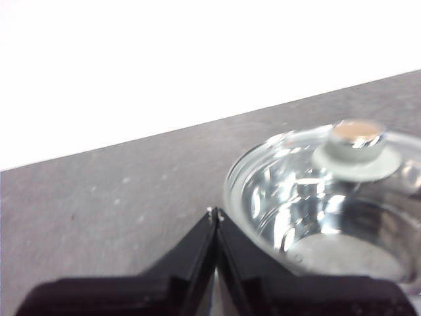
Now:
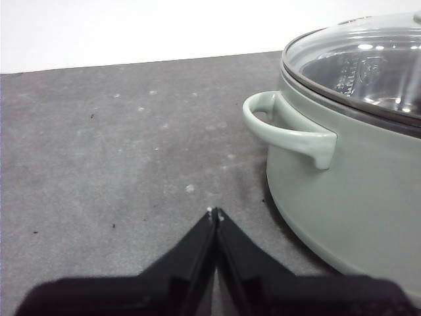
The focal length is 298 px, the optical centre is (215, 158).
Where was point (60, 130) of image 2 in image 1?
[43, 237]
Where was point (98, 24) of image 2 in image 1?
[66, 117]
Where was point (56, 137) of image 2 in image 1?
[40, 246]
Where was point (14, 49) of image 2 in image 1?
out of view
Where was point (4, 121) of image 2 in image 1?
out of view
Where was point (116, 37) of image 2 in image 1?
[85, 126]
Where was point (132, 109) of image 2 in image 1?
[108, 202]
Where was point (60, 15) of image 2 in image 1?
[29, 115]
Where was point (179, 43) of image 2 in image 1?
[145, 122]
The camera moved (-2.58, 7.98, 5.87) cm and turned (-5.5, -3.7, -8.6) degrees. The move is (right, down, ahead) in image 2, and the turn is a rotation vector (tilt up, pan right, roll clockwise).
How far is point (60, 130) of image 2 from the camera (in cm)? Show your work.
In image 1: (43, 237)
Lens distortion: small
Corrected for the turn = (43, 237) rotated by (5.5, 3.7, 8.6) degrees = (63, 181)
Shift in y = 181 - 130 = 51 px
Pixels from centre = 181 - 158 = 23 px
Depth = (focal length * move down - pixels from centre * move ahead) / shift = (298 * 7.98 - 23 * 5.87) / 51 = (2378.04 - 135.01) / 51 = 2243.03 / 51 = 44.0 cm
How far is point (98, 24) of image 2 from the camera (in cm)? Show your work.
In image 1: (66, 117)
Lens distortion: small
Corrected for the turn = (66, 117) rotated by (5.5, 3.7, 8.6) degrees = (96, 69)
Shift in y = 69 - 24 = 45 px
Pixels from centre = 69 - 158 = -89 px
Depth = (focal length * move down - pixels from centre * move ahead) / shift = (298 * 7.98 - (-89) * 5.87) / 45 = (2378.04 - (-522.43)) / 45 = 2900.47 / 45 = 64.5 cm
